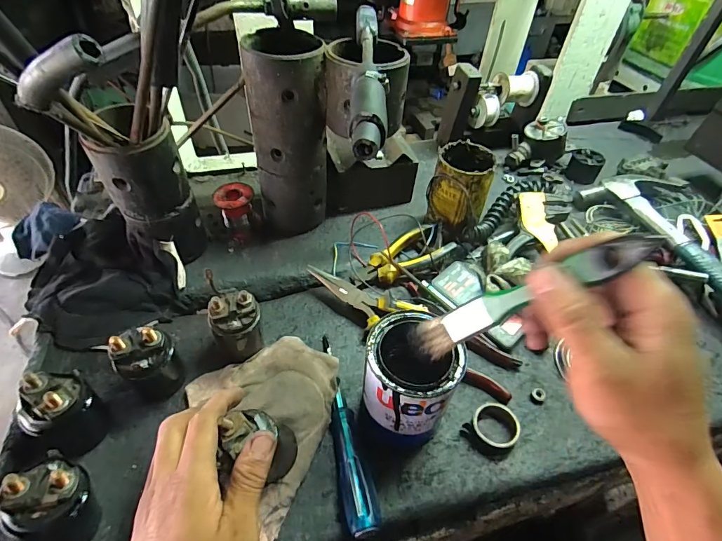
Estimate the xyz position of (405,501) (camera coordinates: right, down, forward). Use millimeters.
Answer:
(39, 202, 344)

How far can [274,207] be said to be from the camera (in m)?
0.531

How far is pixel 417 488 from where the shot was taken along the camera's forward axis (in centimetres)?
35.0

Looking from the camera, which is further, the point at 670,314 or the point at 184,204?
the point at 184,204

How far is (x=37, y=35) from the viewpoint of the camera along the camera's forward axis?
2016mm

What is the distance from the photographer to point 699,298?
52.1 cm

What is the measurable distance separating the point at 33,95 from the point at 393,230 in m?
0.419

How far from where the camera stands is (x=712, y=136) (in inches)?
25.61

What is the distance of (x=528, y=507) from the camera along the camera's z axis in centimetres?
38.0

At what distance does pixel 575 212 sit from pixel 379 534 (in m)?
0.538

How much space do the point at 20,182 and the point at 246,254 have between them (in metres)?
1.503

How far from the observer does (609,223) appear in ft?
1.975

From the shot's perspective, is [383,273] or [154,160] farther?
[383,273]

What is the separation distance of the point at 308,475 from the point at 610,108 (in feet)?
3.077

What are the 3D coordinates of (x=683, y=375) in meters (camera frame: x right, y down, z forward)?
(0.158, 0.051, 0.192)

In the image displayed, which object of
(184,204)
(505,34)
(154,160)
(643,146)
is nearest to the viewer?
(154,160)

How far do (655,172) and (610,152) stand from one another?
0.153 metres

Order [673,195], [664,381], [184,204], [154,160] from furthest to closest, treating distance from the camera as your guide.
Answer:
[673,195] > [184,204] > [154,160] > [664,381]

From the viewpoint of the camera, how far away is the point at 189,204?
1.510ft

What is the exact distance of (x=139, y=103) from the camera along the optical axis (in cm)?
33.8

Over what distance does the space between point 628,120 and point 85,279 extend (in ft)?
3.417

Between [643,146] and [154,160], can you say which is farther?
[643,146]

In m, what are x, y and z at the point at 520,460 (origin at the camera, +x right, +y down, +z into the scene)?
(0.151, 0.179, 0.371)
